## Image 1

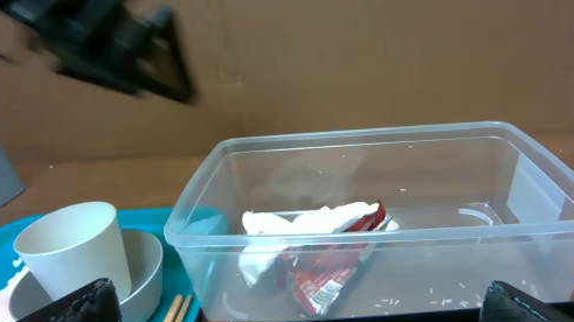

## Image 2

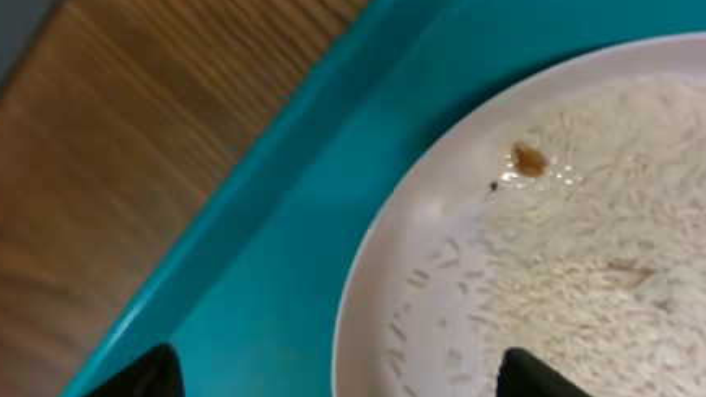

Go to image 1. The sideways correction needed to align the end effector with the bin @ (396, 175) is 10.9 cm right.
